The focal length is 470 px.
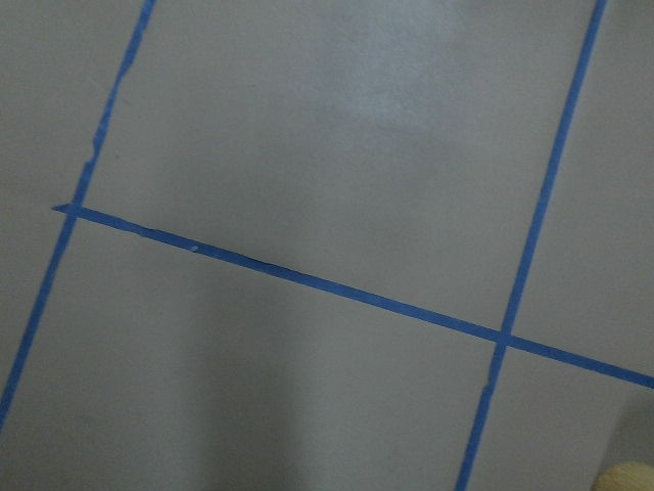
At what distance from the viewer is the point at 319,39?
17.05 inches

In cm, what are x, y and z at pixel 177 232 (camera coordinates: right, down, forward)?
(-13.4, -1.0, 42.1)

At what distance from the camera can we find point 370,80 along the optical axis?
432mm

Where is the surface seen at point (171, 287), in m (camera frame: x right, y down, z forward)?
(-0.139, 0.039, 0.418)

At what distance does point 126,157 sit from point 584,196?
0.416 meters

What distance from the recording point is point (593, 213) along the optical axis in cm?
42.9

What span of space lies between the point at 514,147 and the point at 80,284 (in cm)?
40.8

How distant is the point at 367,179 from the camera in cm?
42.6

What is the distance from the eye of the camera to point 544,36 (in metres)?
0.437

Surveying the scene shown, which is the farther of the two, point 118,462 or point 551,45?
point 551,45

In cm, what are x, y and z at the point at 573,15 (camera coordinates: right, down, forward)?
(22.9, -21.3, 43.9)

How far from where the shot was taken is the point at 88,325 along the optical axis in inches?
16.33

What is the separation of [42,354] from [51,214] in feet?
0.405

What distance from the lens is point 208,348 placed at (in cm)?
41.6

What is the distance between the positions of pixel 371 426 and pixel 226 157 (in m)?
0.271

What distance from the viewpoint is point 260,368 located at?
416mm

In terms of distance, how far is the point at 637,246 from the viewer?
42.8 cm

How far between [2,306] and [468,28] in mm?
488

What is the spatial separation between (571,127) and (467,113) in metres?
0.097
